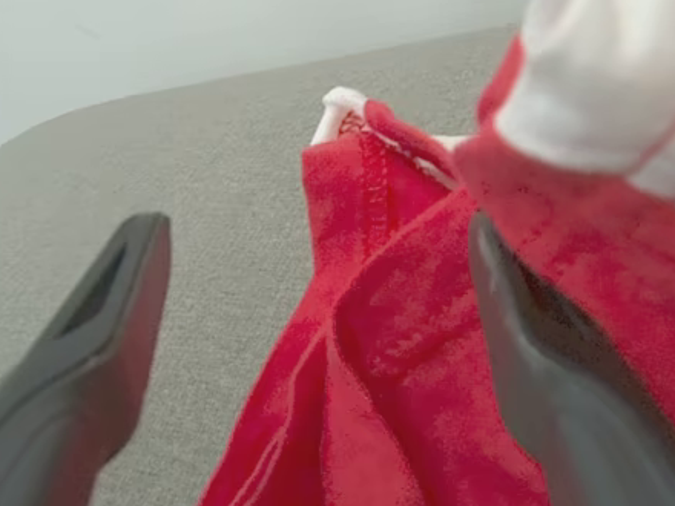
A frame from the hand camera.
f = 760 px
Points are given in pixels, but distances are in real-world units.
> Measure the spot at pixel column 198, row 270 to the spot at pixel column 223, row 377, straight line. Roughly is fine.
approx 76 mm
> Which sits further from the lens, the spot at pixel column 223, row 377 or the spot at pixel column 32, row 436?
My answer is the spot at pixel column 223, row 377.
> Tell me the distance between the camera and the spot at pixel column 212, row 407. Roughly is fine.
I'd say 265 mm.
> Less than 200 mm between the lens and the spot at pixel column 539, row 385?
Yes.
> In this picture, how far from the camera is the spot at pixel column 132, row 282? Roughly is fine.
It's about 96 mm away.
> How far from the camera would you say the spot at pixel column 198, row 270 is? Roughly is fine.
Looks like 336 mm.
